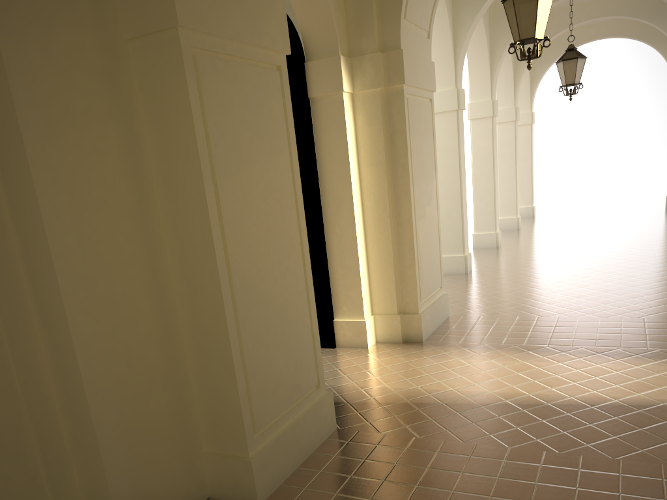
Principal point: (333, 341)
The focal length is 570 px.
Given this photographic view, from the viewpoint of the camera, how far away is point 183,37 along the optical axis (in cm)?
379

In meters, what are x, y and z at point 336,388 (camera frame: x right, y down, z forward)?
(0.04, 0.59, 7.07)

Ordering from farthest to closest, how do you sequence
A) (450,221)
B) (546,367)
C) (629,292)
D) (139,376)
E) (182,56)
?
(450,221), (629,292), (546,367), (139,376), (182,56)

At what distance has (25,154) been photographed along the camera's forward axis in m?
3.31

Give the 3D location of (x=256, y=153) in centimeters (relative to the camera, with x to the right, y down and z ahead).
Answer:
(-62, -150, 458)

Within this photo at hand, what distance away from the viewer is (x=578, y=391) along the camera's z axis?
6188 millimetres

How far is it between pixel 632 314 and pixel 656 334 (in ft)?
3.51

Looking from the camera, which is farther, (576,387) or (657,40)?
(657,40)

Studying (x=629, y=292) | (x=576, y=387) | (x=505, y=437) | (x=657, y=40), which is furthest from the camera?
(x=657, y=40)

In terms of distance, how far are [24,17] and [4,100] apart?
0.49m

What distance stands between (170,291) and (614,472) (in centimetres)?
381

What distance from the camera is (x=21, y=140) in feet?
10.8

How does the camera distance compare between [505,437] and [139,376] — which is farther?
[505,437]

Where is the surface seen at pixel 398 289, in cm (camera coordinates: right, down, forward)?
(96, -77, 848)

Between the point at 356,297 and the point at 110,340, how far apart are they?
4.89 m

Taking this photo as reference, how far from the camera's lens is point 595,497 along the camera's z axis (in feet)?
14.1

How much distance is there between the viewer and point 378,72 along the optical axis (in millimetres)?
7530

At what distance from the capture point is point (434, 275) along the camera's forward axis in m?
9.08

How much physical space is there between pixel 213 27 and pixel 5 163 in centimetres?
171

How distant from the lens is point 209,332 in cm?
441

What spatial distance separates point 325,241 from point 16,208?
5.19 metres

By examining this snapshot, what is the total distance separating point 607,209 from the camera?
22620 mm

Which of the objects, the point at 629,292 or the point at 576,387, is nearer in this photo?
the point at 576,387
